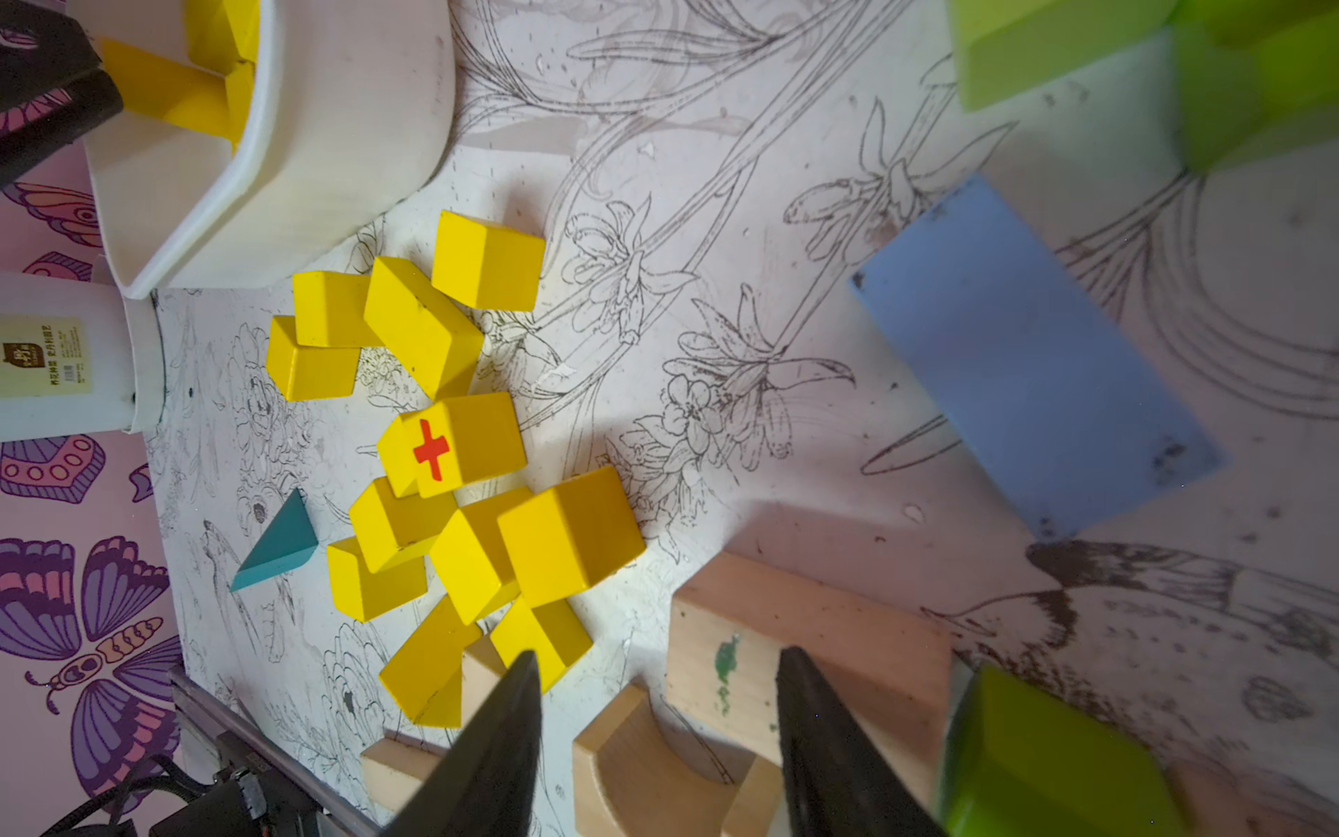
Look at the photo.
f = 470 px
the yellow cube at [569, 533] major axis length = 4.0 cm
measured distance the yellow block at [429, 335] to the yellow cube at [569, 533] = 10.2 cm
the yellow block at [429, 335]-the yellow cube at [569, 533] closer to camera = The yellow cube
